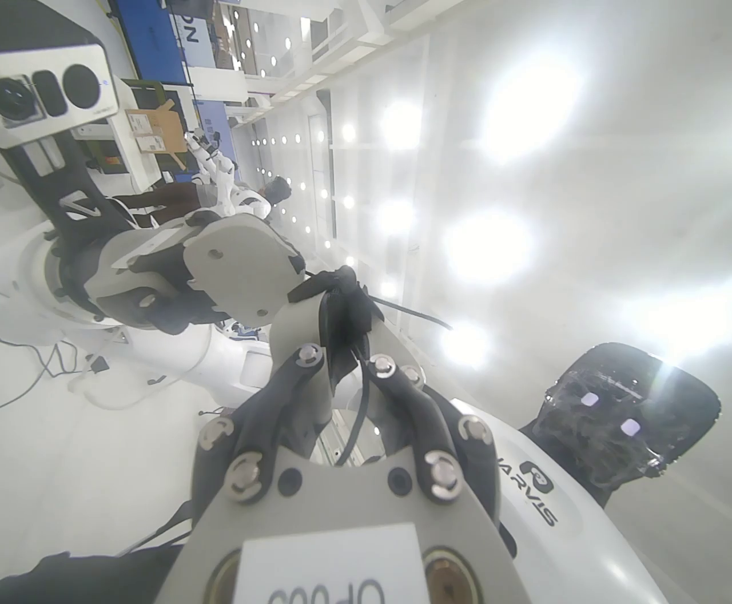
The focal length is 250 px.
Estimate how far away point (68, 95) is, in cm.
11.6
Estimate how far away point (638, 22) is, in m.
2.028
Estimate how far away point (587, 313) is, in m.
2.772
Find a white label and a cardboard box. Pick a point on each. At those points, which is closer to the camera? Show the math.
White label: pixel (374, 565), depth ≈ 4.8 cm
Cardboard box: pixel (156, 128), depth ≈ 161.3 cm
Compare the depths: 4.8 < 161.3
Answer: white label
